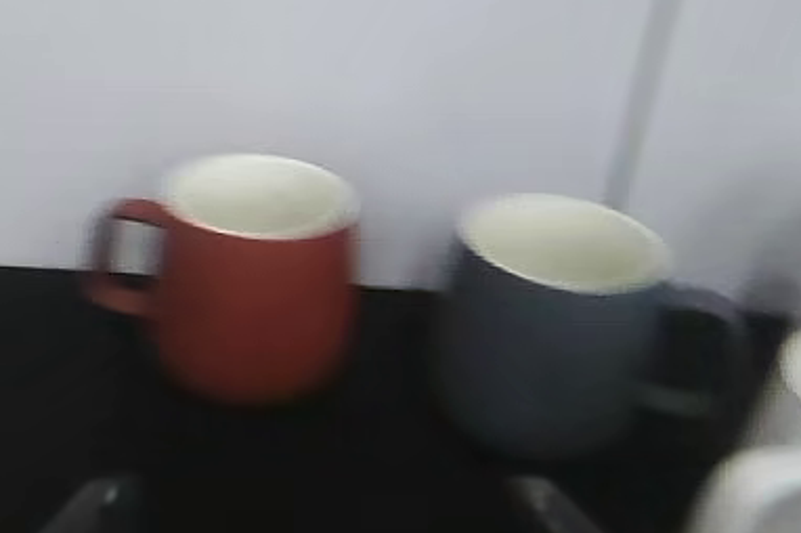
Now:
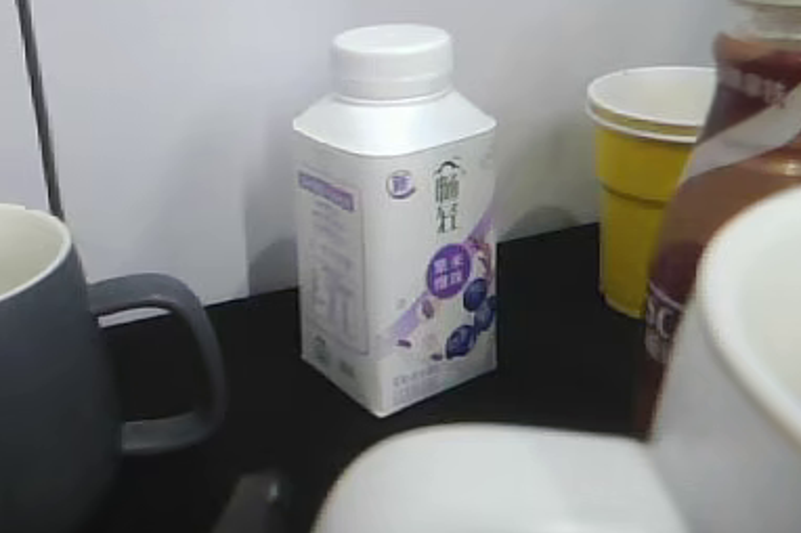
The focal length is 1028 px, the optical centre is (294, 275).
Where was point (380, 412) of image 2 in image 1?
out of view
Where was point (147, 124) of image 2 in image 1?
[705, 162]
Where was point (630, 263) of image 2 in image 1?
out of view
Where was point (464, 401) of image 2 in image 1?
out of view
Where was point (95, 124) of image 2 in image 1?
[665, 153]
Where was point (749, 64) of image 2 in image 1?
out of view
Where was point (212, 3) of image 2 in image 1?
[796, 80]
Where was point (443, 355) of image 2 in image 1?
out of view
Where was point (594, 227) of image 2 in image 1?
out of view
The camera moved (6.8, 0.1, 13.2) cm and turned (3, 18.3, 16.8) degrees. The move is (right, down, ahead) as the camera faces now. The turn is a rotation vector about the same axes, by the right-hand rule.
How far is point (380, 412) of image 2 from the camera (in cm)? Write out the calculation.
In image 1: out of view, so can't triangulate
Estimated depth: about 34.7 cm
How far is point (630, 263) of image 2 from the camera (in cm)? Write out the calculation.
In image 1: out of view, so can't triangulate
Estimated depth: about 39.9 cm
